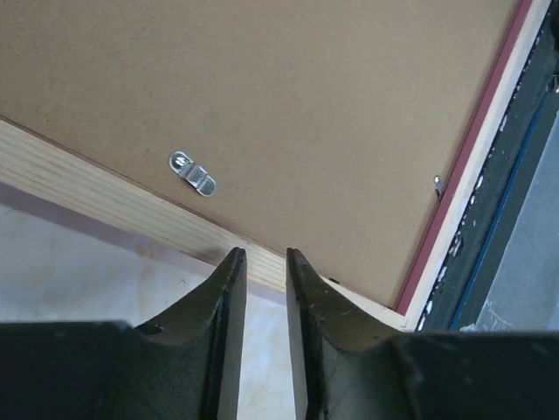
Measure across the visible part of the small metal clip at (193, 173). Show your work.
True span: about 2.5 cm
Edges: (171, 154), (214, 192)
Span in the image = sqrt((214 - 171)^2 + (192 - 154)^2) = 57 px
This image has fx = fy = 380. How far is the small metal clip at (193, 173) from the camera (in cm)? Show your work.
Depth = focal length * true span / span in the image = 380 * 2.5 / 57 = 16.7 cm
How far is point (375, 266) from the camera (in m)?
0.253
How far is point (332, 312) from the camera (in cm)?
8.6
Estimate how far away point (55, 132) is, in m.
0.129
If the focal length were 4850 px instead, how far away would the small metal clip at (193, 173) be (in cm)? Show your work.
Depth = focal length * true span / span in the image = 4850 * 2.5 / 57 = 212.7 cm
